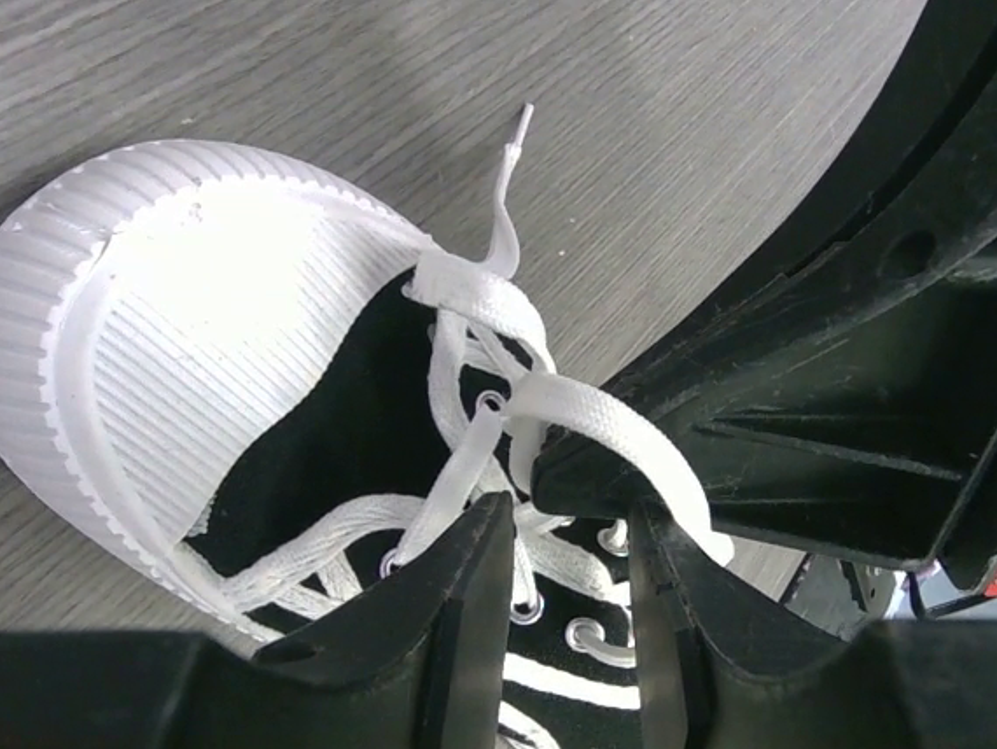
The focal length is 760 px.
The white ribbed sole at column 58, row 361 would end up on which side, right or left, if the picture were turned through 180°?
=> right
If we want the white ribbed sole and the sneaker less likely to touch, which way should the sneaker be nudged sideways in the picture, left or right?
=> right
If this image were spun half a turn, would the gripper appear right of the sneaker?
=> no
